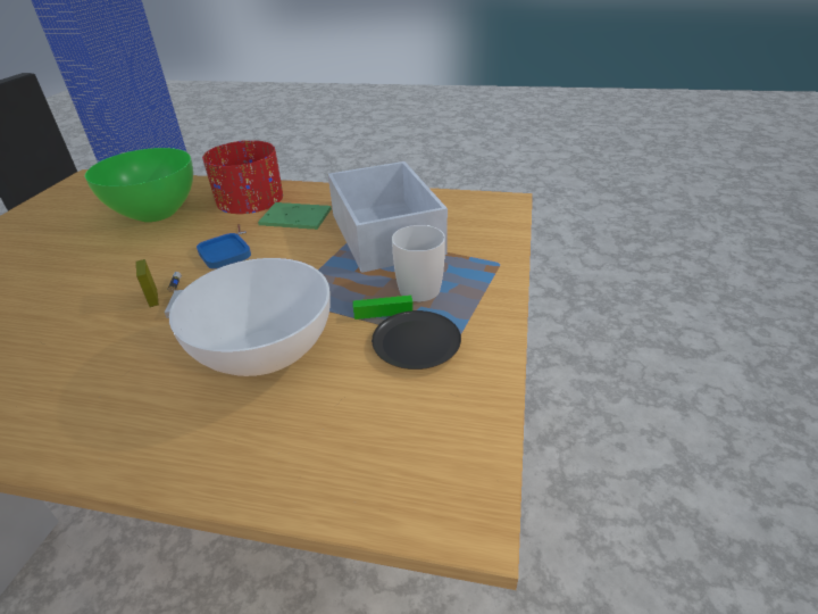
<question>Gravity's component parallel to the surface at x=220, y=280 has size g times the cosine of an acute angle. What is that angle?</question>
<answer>9°.</answer>
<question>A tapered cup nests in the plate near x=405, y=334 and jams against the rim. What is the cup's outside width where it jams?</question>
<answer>139 mm.</answer>
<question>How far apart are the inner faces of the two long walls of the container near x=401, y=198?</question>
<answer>162 mm.</answer>
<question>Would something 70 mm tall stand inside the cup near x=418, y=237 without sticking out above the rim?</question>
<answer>Yes.</answer>
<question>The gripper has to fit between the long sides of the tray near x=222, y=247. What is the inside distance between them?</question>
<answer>75 mm.</answer>
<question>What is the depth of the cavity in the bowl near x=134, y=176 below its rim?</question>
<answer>112 mm.</answer>
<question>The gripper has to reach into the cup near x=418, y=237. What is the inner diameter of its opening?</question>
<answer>87 mm.</answer>
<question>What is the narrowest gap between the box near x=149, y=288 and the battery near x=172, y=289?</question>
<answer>19 mm.</answer>
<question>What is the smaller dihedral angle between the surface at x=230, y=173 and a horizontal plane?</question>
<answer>90°.</answer>
